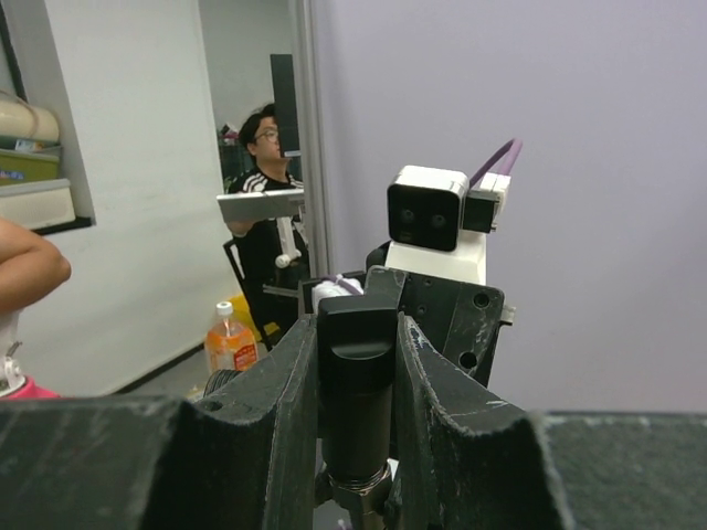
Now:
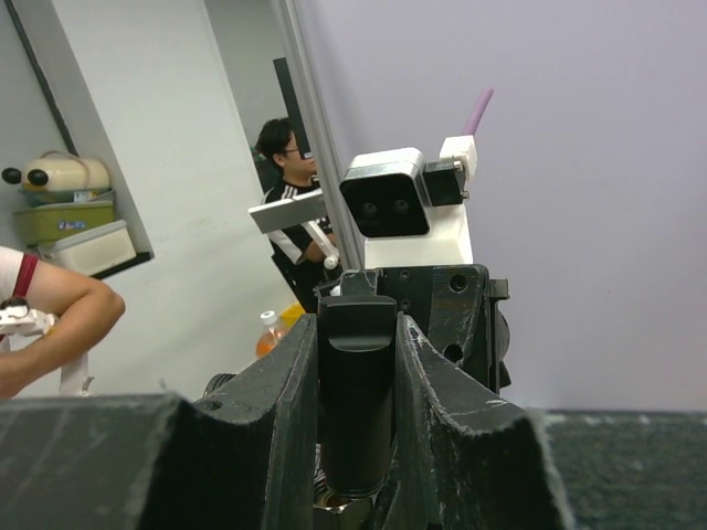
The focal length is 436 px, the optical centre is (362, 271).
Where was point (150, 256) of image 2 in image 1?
[91, 223]
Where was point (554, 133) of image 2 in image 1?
[531, 177]
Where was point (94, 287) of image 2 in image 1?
[40, 245]
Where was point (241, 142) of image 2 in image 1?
[208, 125]
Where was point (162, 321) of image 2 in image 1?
[92, 293]
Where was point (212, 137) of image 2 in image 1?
[179, 113]
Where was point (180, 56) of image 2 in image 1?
[160, 24]
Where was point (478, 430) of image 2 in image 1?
on the gripper
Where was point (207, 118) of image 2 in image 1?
[177, 92]
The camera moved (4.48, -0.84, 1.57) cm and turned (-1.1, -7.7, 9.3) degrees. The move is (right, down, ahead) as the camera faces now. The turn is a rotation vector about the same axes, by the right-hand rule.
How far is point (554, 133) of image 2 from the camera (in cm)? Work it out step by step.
In image 1: (531, 177)
Lens distortion: small
Corrected for the turn = (531, 177) rotated by (1.1, 7.7, -9.3) degrees = (583, 129)
Disparity in x = 583 − 554 = 29 px
Pixels from centre = 583 − 362 = 221 px
Depth = (focal length × move right − pixels from centre × move ahead) / disparity = (436 × 4.48 − 221 × 1.57) / 29 = (1953.28 − 346.97) / 29 = 1606.31 / 29 = 55.4 cm
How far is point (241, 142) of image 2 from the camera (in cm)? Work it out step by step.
In image 1: (208, 125)
Lens distortion: small
Corrected for the turn = (208, 125) rotated by (1.1, 7.7, -9.3) degrees = (249, 143)
Disparity in x = 249 − 241 = 8 px, too small to triangulate
Estimated depth ≈ 281.6 cm
